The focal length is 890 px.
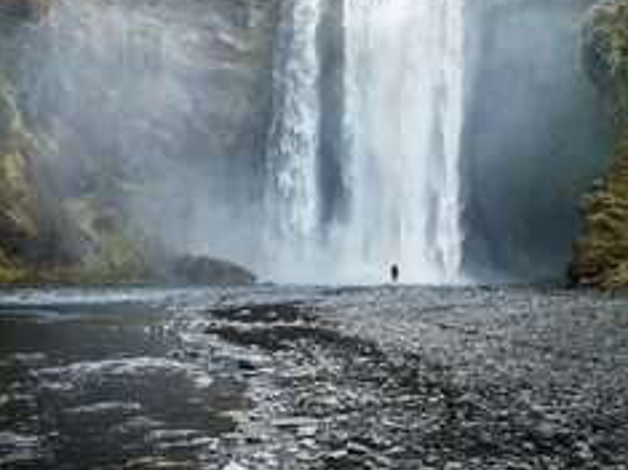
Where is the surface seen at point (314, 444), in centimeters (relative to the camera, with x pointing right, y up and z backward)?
(4, -313, -1365)

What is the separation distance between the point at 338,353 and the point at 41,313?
84.4ft

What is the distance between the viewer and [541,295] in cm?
6677

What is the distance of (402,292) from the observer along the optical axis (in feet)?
234

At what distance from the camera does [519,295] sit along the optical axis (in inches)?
2599

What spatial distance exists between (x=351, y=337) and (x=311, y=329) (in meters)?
4.24

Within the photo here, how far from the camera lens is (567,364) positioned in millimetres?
22762

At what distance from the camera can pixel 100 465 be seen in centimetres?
1261

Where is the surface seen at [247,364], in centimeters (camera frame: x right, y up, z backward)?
(-167, -334, -2361)

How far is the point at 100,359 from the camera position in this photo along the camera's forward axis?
85.0 ft

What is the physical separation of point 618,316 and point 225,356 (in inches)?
899

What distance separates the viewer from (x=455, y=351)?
26.6 m

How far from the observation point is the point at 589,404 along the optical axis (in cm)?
1651

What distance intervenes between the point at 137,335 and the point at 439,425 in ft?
68.3

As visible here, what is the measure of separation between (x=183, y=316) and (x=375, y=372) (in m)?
23.6

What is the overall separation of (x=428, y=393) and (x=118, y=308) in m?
37.0

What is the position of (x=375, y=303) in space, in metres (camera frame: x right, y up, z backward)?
(3.89, -4.11, -54.60)

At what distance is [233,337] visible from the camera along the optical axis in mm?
32207
